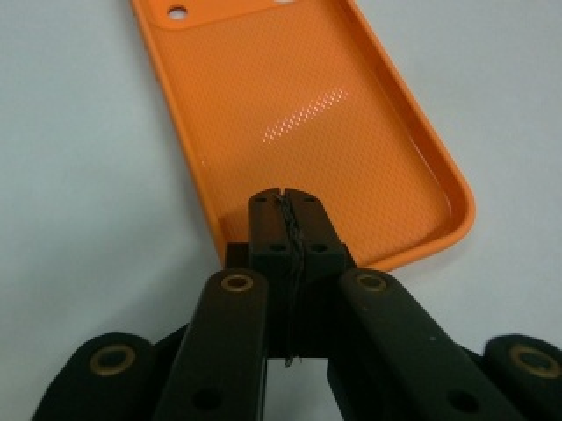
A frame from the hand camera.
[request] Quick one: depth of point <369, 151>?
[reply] Around 0.12 m.
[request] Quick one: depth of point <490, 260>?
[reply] Around 0.12 m.
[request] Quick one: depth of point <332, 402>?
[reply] Around 0.10 m.
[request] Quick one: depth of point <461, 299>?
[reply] Around 0.11 m.
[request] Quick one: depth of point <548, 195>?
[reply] Around 0.13 m.
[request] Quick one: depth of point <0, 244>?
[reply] Around 0.11 m.
